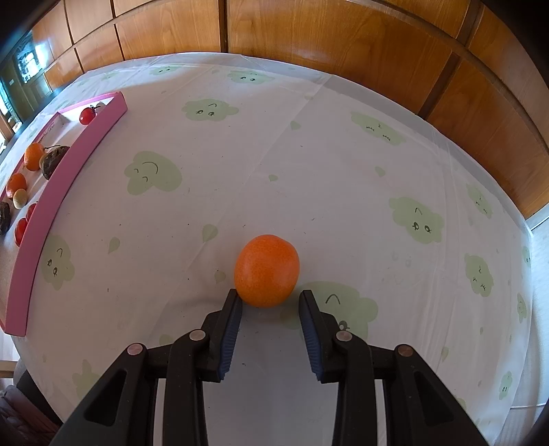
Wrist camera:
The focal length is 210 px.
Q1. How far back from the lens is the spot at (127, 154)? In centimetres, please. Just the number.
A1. 16.1

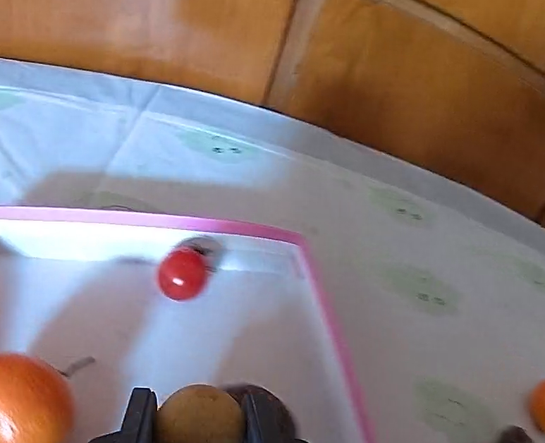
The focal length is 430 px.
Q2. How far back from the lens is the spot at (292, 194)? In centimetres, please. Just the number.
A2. 32.4

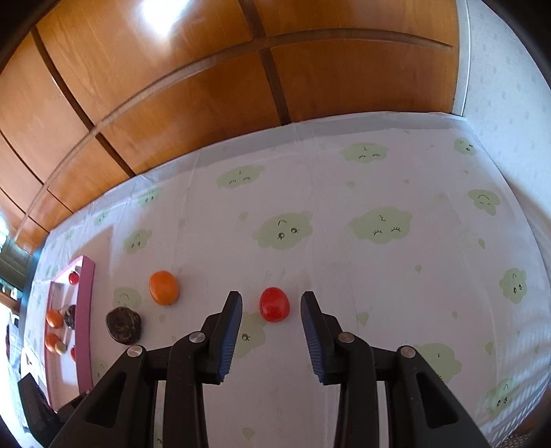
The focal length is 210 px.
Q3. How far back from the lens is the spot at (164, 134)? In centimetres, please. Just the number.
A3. 34.8

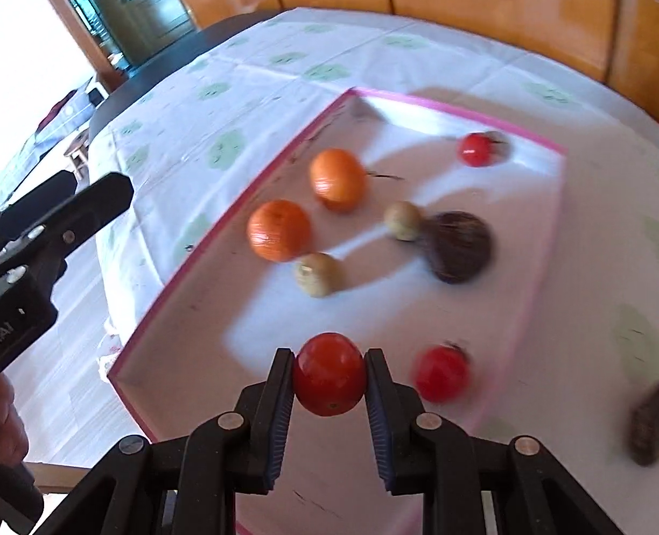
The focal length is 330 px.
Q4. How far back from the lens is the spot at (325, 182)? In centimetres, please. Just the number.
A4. 20.0

